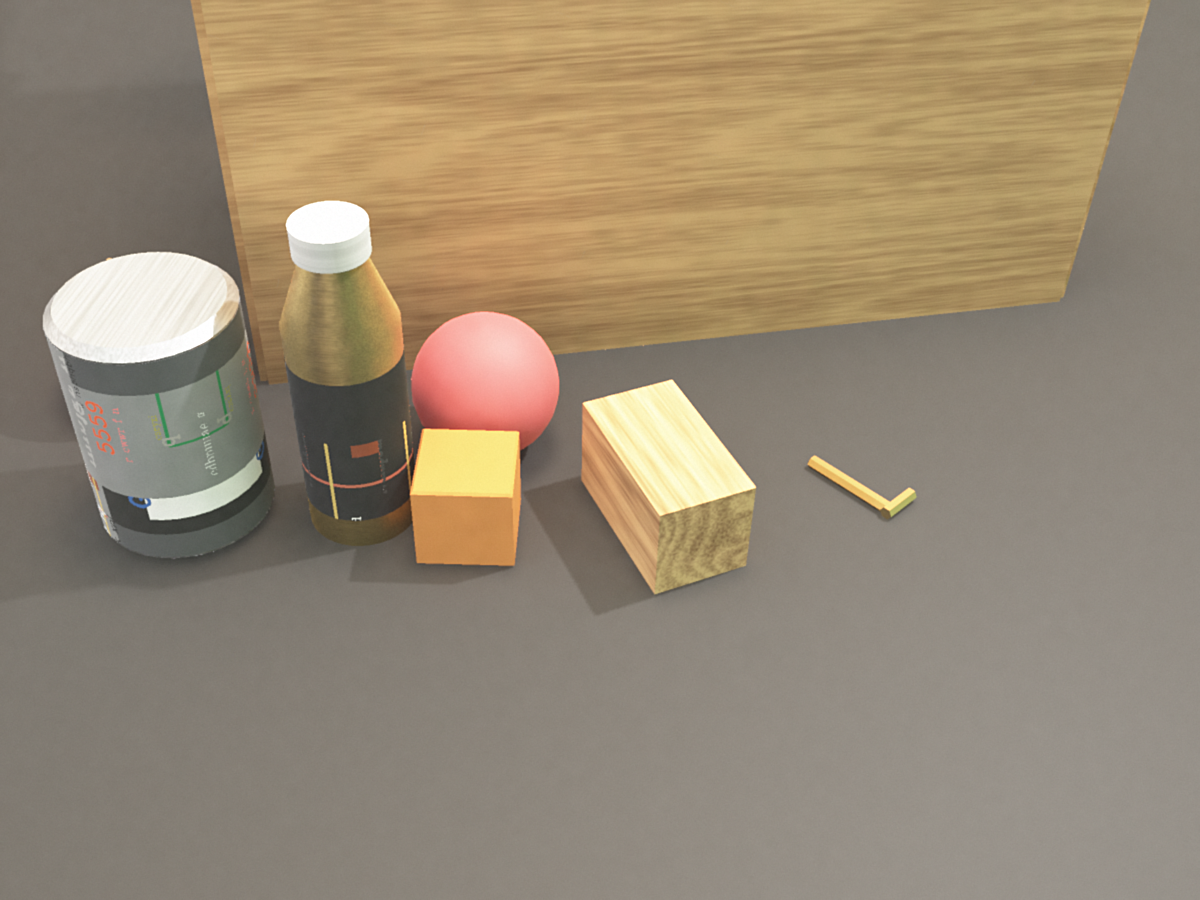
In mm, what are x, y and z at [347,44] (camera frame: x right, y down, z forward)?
(-105, -169, 554)

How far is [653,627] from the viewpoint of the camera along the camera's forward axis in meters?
0.540

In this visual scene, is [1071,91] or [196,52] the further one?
[196,52]

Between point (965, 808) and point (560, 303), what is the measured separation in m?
0.311

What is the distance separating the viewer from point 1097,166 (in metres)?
0.672

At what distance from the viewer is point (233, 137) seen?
1.871 feet

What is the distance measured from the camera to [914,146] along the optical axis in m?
0.643

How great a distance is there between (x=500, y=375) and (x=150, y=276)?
0.483 ft

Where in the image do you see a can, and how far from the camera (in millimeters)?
[163,401], 507 millimeters

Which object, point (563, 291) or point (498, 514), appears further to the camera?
point (563, 291)

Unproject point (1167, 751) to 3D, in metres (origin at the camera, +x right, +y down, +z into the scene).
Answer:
(0.212, 0.113, 0.498)

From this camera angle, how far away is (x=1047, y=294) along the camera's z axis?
0.721 metres

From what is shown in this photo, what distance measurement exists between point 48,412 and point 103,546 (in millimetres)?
104

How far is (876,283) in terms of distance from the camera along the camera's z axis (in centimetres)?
69.2

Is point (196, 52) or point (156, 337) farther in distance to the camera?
point (196, 52)

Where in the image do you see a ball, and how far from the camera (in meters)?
[486, 377], 0.571 meters

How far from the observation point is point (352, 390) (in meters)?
0.518

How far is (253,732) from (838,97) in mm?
380

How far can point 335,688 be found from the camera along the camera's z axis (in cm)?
51.3
